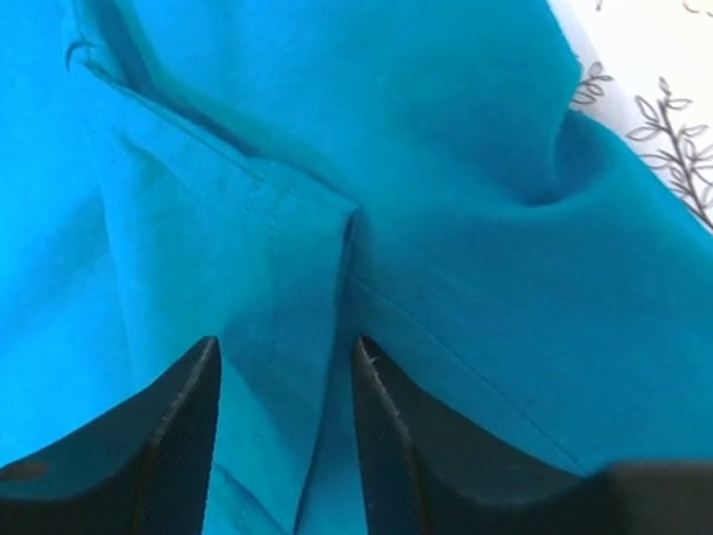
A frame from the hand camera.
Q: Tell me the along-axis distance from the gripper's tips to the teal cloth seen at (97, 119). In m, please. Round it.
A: ~0.03 m.
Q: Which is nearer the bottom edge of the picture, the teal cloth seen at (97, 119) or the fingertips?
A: The fingertips.
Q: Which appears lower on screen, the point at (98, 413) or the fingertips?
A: The point at (98, 413).
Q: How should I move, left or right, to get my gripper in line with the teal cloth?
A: Left.
